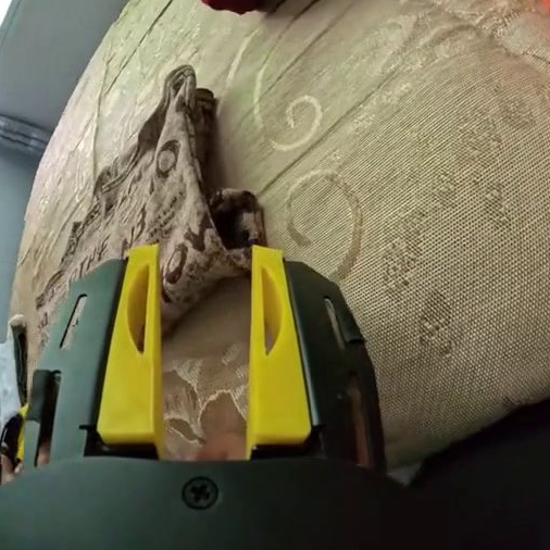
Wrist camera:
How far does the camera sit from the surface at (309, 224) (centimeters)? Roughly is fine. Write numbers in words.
Twenty-four centimetres
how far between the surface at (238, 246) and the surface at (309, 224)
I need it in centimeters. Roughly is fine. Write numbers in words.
Seven centimetres
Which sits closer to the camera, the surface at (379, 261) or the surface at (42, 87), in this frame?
The surface at (379, 261)
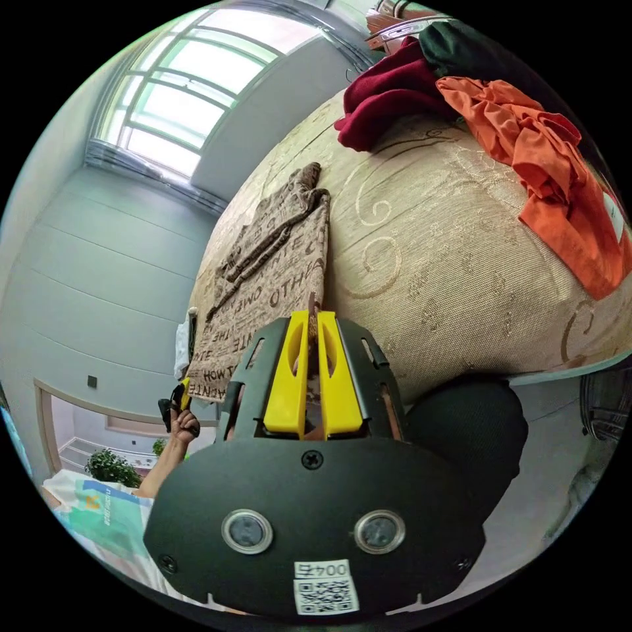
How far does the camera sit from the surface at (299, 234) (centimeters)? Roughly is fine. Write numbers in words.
Forty-three centimetres
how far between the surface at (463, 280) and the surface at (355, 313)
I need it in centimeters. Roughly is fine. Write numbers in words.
Fifteen centimetres
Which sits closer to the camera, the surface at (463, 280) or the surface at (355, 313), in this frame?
The surface at (463, 280)
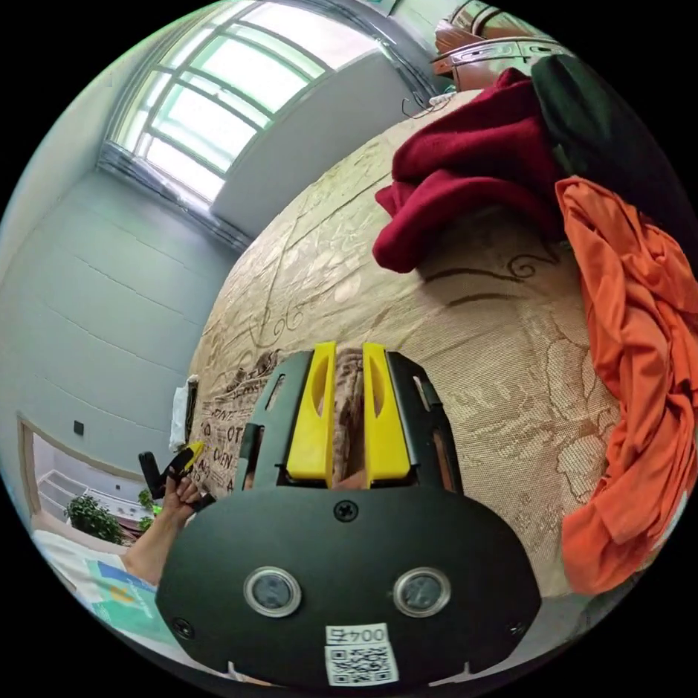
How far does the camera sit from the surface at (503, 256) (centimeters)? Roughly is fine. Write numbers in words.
Twenty-five centimetres
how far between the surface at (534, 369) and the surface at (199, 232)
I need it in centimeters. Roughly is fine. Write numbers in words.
Three hundred fifty-seven centimetres
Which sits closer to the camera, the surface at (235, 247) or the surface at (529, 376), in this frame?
The surface at (529, 376)
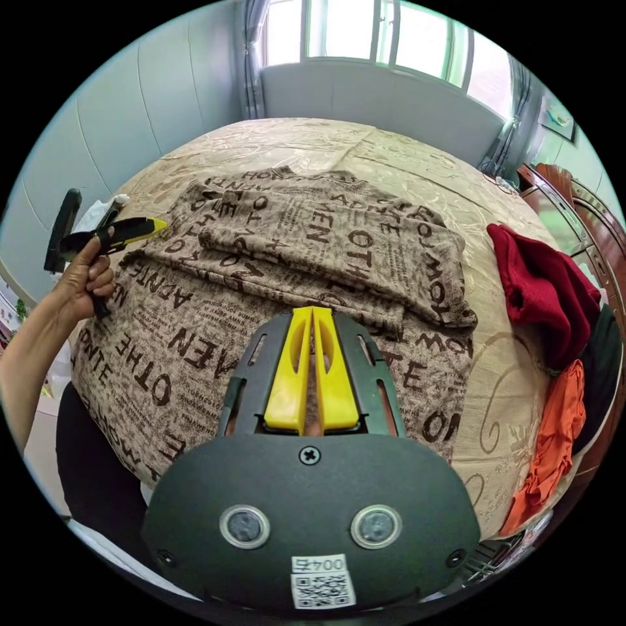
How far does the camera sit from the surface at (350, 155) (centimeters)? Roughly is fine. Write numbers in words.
Fifty-one centimetres
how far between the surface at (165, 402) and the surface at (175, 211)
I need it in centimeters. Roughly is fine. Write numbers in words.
Forty-one centimetres
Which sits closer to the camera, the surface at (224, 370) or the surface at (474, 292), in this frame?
The surface at (224, 370)
